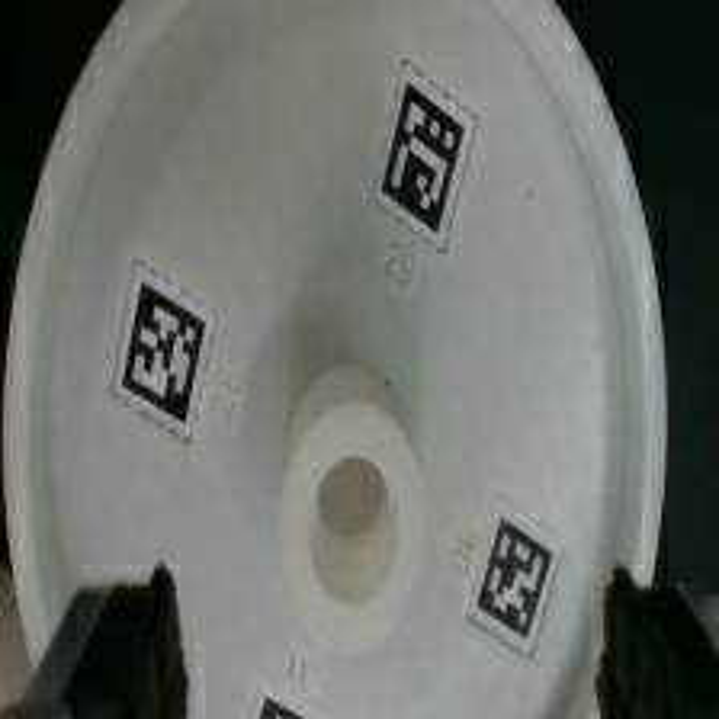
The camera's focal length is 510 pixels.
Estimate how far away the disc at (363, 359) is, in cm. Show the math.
True span ≈ 18.9 cm
Edge pixels: (11, 359), (662, 359)
Span in pixels = 662 − 11 = 651 px
Distance = focal length × true span / span in pixels = 510 × 18.9 / 651 = 14.8 cm
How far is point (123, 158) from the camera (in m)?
0.146
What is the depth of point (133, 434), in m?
0.159
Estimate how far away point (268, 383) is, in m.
0.161
